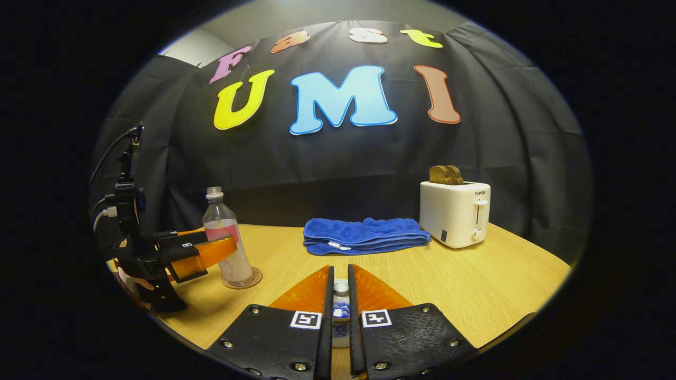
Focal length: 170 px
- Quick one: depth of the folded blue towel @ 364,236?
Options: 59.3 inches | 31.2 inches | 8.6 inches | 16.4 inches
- 16.4 inches
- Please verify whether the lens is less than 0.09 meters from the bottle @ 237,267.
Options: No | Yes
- No
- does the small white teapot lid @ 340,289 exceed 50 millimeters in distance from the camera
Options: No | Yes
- Yes
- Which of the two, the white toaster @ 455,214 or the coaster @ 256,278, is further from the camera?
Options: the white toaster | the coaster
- the white toaster
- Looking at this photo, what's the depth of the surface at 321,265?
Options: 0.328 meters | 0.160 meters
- 0.328 meters
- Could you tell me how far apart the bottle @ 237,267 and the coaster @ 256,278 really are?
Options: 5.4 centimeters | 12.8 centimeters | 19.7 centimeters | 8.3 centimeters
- 5.4 centimeters
